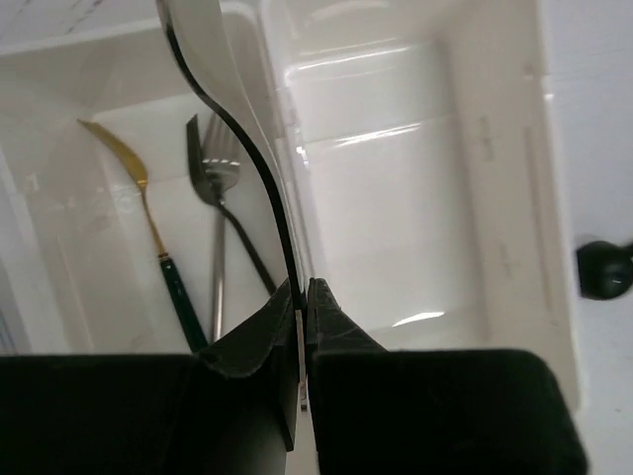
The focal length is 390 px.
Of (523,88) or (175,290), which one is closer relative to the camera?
(523,88)

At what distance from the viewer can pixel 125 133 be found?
26.9cm

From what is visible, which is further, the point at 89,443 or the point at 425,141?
the point at 425,141

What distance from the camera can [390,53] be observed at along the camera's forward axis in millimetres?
274

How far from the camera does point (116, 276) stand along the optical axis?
0.260m

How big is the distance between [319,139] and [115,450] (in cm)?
26.5

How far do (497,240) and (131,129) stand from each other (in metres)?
0.271

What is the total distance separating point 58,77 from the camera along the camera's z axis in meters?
0.207

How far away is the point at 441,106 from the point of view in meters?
0.282

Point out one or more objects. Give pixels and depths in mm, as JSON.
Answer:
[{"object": "teal handle", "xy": [148, 226], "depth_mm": 279}, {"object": "silver fork", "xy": [212, 178], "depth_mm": 273}]

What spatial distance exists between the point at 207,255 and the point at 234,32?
0.501 feet

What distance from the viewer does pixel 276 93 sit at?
0.611ft

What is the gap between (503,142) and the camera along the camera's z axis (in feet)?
0.786

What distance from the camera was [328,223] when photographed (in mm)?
287

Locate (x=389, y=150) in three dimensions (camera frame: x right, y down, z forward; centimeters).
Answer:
(5.1, -6.7, 28.3)

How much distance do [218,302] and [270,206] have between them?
82 mm

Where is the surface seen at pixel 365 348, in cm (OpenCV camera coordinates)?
(0.9, 2.2, 7.9)

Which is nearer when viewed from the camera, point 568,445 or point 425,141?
point 568,445
